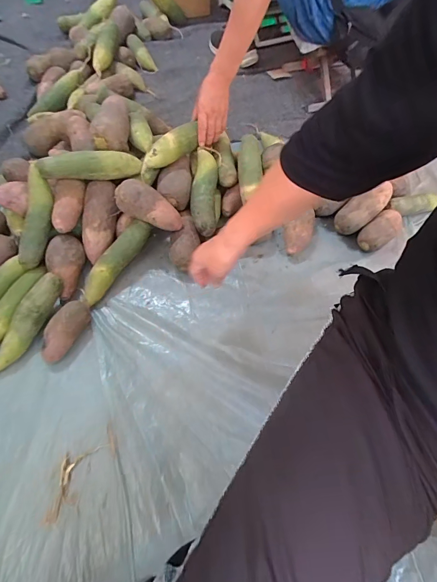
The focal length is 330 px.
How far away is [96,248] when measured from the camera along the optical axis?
73.2 cm

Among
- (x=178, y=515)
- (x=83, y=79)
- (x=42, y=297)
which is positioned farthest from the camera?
(x=83, y=79)

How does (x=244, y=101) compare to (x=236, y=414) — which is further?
(x=244, y=101)

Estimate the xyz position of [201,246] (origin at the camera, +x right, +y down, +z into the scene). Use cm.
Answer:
(-2.7, -7.1, 53.9)

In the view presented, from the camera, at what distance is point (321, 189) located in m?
0.353

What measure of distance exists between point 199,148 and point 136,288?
0.361 meters

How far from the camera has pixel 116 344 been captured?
2.188ft

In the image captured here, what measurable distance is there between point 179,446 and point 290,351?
269mm

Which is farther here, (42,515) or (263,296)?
(263,296)

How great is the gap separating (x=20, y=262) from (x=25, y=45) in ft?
3.325

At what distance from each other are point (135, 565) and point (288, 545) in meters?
0.352

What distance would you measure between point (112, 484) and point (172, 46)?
4.590ft

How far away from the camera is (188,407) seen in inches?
23.62

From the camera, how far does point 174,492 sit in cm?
54.8

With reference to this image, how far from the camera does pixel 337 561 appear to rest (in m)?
0.269

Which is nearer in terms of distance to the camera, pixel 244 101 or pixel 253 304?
pixel 253 304

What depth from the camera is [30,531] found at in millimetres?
524

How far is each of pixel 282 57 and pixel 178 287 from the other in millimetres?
991

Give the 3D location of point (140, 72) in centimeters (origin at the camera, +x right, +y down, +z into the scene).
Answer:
(-26.5, -74.0, 112.7)

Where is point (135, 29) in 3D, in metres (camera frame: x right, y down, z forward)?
(-0.304, -0.954, 1.214)

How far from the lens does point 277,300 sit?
72.1 cm

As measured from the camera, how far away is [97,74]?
3.352 feet

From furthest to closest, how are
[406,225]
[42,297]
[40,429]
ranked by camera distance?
[406,225] > [42,297] > [40,429]
